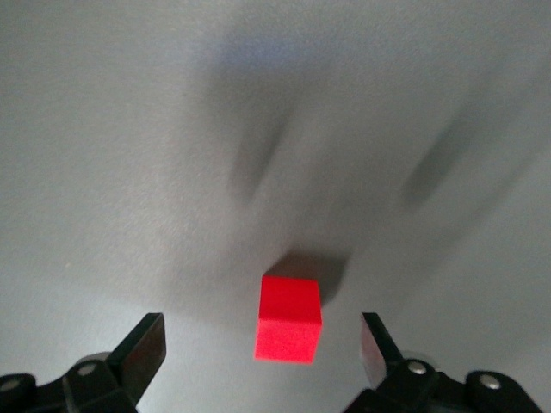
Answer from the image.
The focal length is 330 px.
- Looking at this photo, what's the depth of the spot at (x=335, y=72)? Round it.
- Around 6 inches.
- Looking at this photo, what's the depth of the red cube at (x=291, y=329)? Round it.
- Around 7 inches.
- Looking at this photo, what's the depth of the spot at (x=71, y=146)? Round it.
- Around 7 inches.
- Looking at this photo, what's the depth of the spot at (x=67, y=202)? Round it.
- Around 7 inches.
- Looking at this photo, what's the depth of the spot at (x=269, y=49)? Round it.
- Around 6 inches.
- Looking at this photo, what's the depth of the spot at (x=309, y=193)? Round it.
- Around 7 inches.
